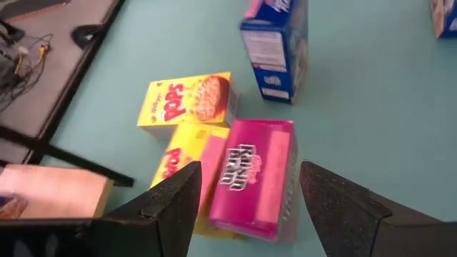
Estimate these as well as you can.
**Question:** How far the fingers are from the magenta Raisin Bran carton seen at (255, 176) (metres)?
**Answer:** 0.029

